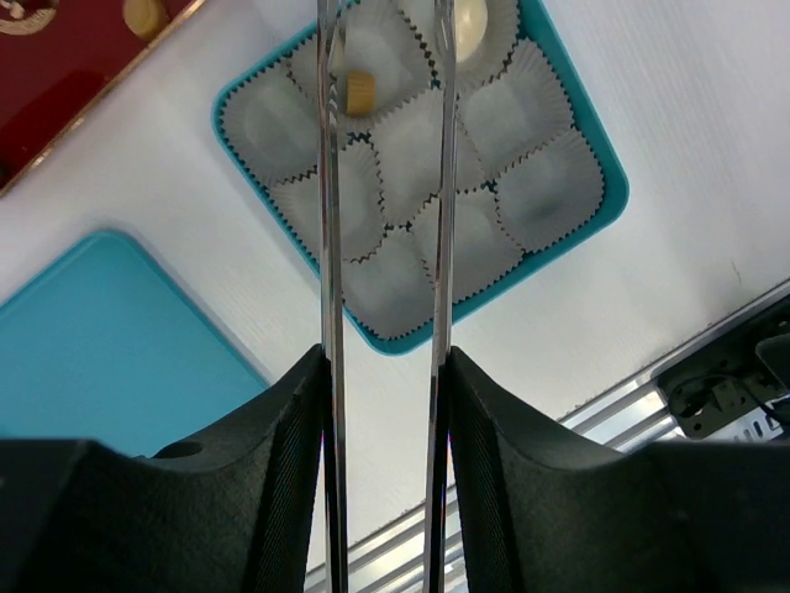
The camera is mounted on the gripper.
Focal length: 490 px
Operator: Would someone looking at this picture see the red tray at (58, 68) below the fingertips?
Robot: no
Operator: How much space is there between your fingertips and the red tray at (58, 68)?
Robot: about 28.9cm
